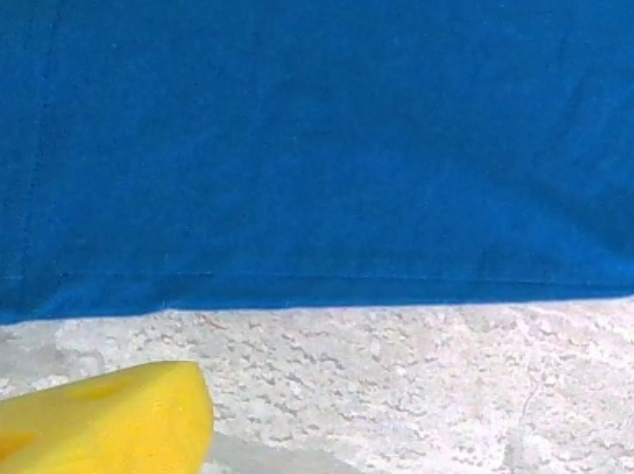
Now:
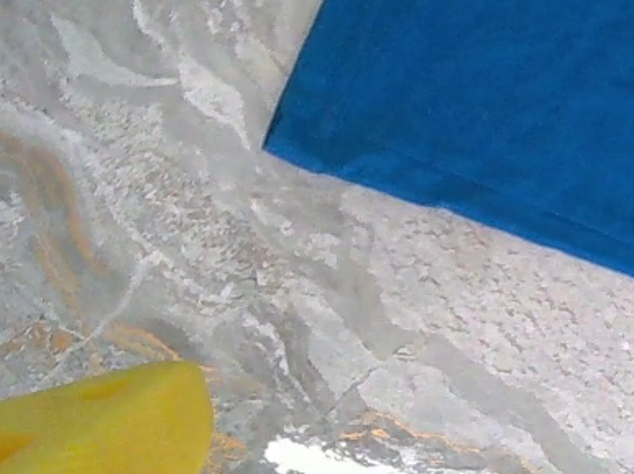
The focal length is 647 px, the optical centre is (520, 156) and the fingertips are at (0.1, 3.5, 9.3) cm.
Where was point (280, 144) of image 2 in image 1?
out of view
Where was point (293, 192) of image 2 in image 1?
out of view
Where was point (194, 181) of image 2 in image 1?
out of view
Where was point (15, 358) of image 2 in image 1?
out of view
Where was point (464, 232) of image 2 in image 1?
[197, 324]
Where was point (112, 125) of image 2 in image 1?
out of view
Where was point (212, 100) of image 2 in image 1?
out of view
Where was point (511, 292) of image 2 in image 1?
[266, 363]
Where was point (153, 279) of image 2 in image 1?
out of view
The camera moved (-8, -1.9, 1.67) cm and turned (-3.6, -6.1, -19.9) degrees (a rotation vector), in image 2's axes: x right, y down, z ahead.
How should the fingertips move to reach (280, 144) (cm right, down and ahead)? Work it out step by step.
Match in image 1: out of view, so can't triangulate
Depth by eye ≈ 20.2 cm
Right of the camera = (x - centre x) × depth / focal length = (280 - 520) × 20.2 / 647 = -7.5 cm
Down from the camera = (y - centre y) × depth / focal length = (144 - 156) × 20.2 / 647 = -0.4 cm
Offset = (right, down, depth) - fingertips = (-7.5, -0.4, 20.2) - (0.1, 3.5, 9.3) = (-7.6, -3.9, 10.9) cm
Between the fingers? no
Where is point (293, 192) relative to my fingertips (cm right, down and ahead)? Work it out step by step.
Match in image 1: out of view, so can't triangulate
Depth by eye ≈ 20.6 cm
Right of the camera = (x - centre x) × depth / focal length = (293 - 520) × 20.6 / 647 = -7.2 cm
Down from the camera = (y - centre y) × depth / focal length = (192 - 156) × 20.6 / 647 = 1.1 cm
Offset = (right, down, depth) - fingertips = (-7.2, 1.1, 20.6) - (0.1, 3.5, 9.3) = (-7.3, -2.4, 11.3) cm
Between the fingers? no
